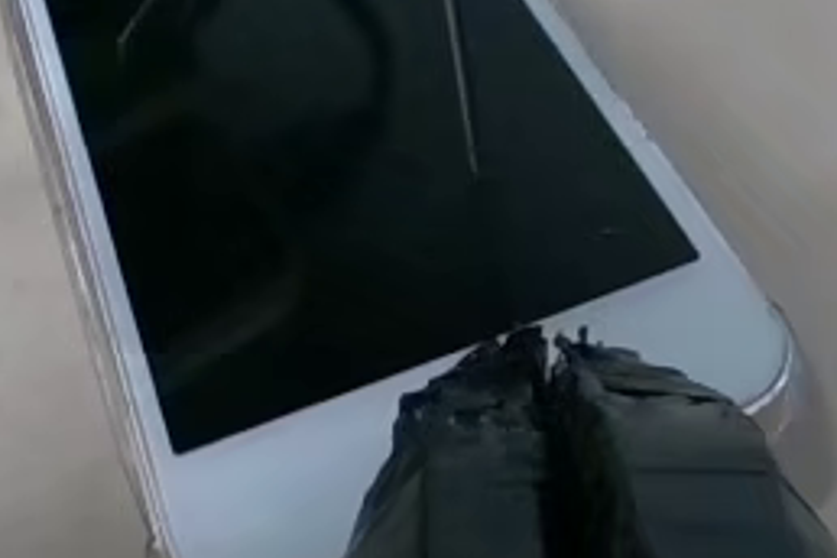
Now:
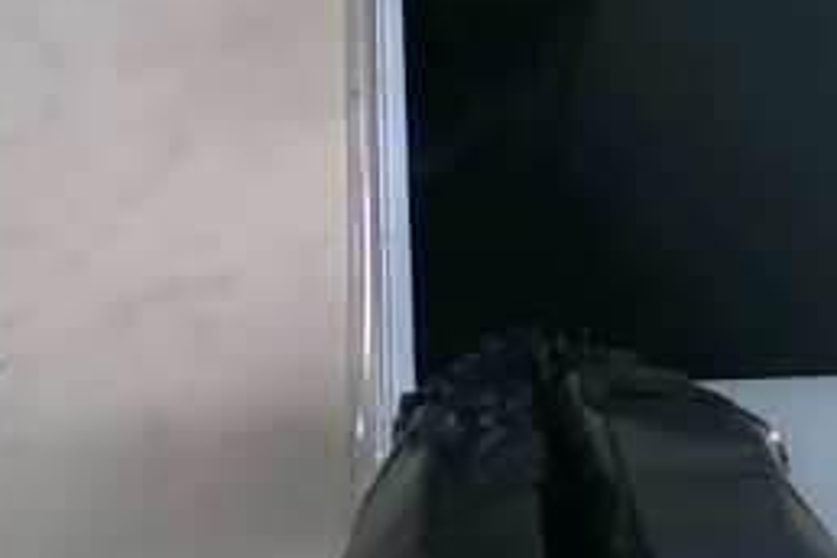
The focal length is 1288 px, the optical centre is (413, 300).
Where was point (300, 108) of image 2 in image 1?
out of view
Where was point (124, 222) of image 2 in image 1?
out of view
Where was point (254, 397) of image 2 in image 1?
out of view
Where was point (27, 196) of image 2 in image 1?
out of view
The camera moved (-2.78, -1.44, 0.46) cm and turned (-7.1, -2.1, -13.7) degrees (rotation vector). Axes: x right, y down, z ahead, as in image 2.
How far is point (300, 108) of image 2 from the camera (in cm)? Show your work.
Match in image 1: out of view, so can't triangulate
Depth by eye ~ 13.5 cm
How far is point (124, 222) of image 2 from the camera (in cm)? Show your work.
Match in image 1: out of view, so can't triangulate
Depth by eye ~ 13.0 cm
